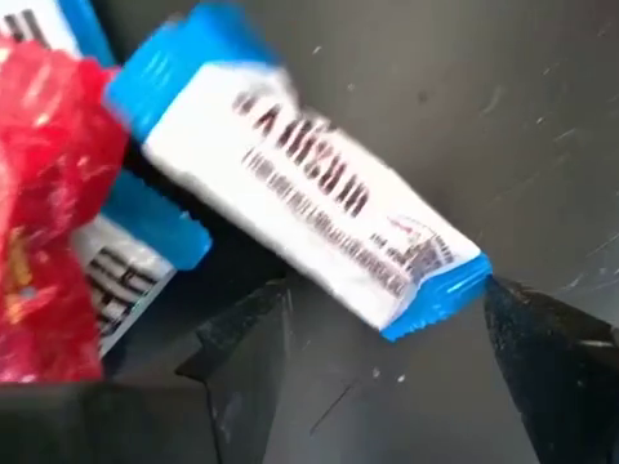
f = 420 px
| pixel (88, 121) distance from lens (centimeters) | 7.6 |
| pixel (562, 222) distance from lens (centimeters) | 11.5 |
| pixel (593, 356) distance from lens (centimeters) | 6.4 |
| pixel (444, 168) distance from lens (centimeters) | 10.5 |
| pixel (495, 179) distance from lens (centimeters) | 10.9 |
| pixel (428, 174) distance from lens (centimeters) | 10.5 |
